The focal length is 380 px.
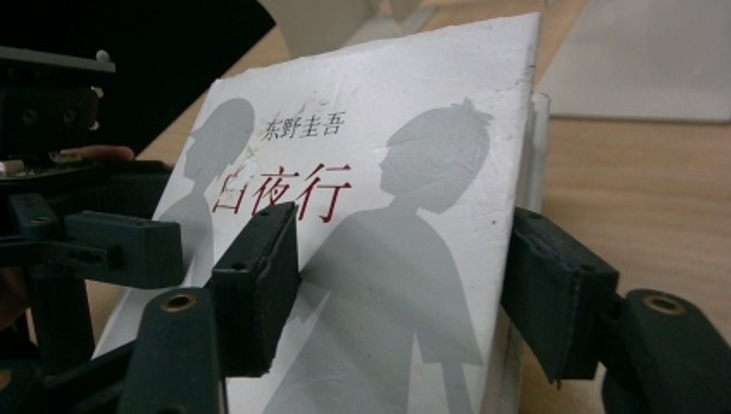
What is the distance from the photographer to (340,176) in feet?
0.383

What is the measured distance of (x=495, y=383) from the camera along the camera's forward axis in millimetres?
84

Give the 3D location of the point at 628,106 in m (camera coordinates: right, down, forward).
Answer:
(0.122, -0.047, 0.172)

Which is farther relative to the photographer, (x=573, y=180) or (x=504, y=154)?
(x=573, y=180)

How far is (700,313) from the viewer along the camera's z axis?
0.200ft

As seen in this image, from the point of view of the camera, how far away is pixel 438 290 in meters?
0.085

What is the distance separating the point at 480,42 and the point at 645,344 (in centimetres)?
8.6

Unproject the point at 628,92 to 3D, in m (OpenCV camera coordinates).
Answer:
(0.126, -0.055, 0.176)

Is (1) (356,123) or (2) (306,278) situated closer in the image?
(2) (306,278)

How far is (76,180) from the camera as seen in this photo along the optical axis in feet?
0.582

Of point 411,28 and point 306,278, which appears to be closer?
point 306,278

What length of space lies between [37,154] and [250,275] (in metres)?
0.182

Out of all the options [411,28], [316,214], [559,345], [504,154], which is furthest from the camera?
[411,28]

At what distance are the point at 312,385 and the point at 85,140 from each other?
19.8cm

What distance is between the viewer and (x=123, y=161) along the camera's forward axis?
21.2 cm

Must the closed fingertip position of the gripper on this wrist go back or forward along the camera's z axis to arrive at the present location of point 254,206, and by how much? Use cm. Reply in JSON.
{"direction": "forward", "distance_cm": 2.6}

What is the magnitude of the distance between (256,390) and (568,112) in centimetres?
18.4

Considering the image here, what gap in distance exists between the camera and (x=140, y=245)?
0.112m

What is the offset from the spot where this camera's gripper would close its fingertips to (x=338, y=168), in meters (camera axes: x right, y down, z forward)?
(-0.017, -0.021, 0.008)

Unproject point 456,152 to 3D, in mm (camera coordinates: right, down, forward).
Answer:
(24, -14, 96)

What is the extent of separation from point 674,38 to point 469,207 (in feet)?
0.589

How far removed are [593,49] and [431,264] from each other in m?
0.191

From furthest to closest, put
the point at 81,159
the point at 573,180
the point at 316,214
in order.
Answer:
the point at 81,159 > the point at 573,180 > the point at 316,214

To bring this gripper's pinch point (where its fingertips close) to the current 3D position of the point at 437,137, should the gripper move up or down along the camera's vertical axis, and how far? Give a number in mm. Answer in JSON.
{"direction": "up", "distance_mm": 27}

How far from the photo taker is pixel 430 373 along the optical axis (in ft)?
0.260

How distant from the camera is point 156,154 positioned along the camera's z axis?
1.455 ft

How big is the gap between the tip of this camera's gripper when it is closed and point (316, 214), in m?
0.024
